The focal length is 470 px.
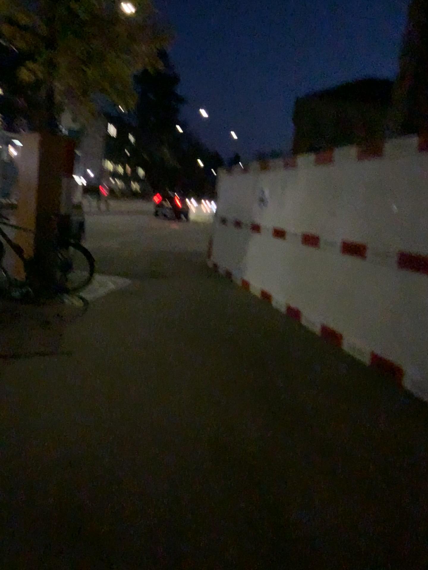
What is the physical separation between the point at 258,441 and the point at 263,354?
1.77 metres

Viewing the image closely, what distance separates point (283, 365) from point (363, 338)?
0.93m

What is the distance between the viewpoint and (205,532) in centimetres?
202

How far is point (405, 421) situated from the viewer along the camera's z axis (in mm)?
3404

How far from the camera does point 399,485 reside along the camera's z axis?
8.31 feet

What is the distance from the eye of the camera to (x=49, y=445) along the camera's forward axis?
2.55m

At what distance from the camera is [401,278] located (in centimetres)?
418

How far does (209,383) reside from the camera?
3701mm

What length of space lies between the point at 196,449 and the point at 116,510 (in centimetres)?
67

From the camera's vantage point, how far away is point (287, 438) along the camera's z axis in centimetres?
294

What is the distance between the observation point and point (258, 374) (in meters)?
4.03

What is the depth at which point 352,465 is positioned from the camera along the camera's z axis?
8.84 ft

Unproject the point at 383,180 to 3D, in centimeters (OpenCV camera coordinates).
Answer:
(160, -93, 446)

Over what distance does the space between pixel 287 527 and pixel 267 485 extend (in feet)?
1.03

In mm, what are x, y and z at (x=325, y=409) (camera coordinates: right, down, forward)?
(814, 950, 3443)

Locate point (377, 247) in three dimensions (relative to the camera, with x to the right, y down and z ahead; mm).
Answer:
(1570, -304, 4559)

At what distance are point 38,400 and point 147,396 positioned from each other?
715mm

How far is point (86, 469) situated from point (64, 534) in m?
0.48
